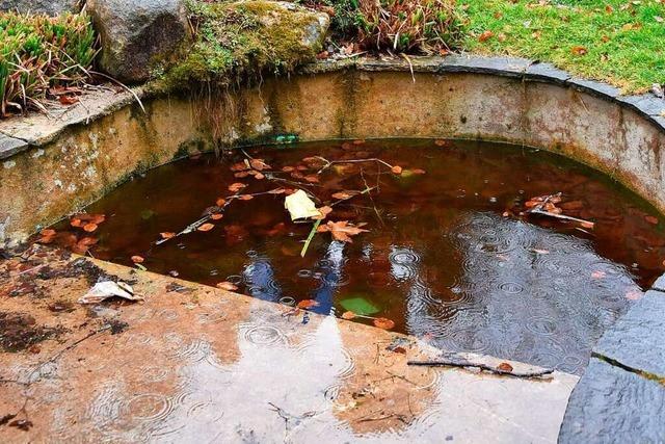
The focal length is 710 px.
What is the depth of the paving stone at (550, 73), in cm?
530.9
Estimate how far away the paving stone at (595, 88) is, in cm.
500.4
